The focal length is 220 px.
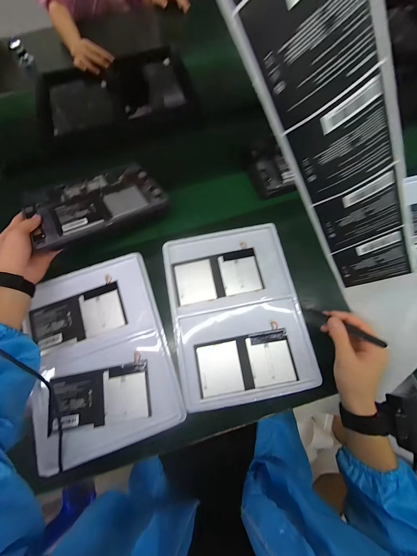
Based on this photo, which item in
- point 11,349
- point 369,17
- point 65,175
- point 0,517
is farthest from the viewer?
point 65,175

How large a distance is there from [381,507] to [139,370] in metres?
0.383

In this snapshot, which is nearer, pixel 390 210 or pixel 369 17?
pixel 369 17

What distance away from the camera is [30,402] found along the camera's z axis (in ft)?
1.216

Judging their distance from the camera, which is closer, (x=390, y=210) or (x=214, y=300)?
(x=390, y=210)

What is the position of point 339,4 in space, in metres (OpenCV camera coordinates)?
(0.084, -0.174, 0.139)

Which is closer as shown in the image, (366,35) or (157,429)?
(366,35)

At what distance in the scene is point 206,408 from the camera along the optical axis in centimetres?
37.5

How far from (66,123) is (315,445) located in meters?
1.301

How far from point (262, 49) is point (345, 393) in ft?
1.342

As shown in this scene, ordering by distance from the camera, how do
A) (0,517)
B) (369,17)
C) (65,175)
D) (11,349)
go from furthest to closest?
(65,175) > (11,349) > (0,517) > (369,17)

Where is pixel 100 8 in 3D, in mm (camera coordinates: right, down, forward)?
(-427, -1063, 859)

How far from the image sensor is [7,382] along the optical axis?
0.286 metres

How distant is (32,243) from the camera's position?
14.71 inches

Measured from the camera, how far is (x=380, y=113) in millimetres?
180

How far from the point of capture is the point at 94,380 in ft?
1.271

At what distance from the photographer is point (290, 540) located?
216 millimetres

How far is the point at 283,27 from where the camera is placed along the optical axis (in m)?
0.143

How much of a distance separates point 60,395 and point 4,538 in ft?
0.638

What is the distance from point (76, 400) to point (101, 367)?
2.54 inches

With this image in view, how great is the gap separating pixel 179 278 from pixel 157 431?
0.884 ft

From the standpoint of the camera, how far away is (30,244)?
371mm

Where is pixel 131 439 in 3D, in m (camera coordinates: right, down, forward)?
(-0.127, 0.266, 0.358)
